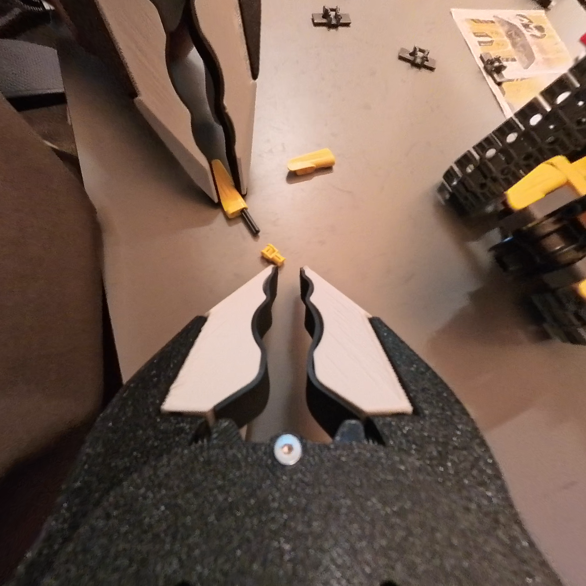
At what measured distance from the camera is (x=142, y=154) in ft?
0.577

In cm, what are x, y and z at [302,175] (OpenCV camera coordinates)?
(0.7, -9.1, 19.0)

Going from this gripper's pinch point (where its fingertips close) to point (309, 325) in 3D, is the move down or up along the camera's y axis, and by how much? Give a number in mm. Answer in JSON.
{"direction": "down", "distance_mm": 30}

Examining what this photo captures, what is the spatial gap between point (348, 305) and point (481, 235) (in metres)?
0.166

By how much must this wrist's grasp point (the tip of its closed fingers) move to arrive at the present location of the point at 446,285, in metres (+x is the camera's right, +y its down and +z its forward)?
(0.113, 0.009, 0.028)

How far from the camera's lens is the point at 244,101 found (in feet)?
0.482

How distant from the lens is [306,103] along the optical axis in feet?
0.683

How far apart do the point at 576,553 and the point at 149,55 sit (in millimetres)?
360

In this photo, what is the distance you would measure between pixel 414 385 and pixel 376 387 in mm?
11

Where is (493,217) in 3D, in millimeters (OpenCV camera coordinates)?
(166, -62, 203)

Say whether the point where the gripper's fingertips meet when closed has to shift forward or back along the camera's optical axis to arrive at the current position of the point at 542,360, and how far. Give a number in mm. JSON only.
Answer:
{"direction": "forward", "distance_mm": 22}

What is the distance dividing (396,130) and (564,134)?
0.367 ft

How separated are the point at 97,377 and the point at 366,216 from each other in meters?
0.196

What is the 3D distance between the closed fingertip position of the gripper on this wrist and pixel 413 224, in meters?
0.109

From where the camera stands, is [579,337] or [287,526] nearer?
[287,526]

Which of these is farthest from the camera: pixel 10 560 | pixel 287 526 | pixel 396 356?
pixel 10 560

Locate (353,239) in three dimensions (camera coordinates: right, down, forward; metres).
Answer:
(0.044, -0.040, 0.181)

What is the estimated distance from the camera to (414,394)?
0.068m

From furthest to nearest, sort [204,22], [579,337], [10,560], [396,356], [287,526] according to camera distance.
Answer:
[579,337], [204,22], [10,560], [396,356], [287,526]

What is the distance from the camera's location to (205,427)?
0.200 feet

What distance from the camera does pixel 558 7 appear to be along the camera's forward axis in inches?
11.69

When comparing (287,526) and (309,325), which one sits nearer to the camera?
(287,526)

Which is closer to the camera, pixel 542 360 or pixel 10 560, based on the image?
pixel 10 560

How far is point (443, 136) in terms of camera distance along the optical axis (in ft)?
0.719

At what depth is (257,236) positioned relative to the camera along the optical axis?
172 mm

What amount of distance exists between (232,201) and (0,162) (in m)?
0.112

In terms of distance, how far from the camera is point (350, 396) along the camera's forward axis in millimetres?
67
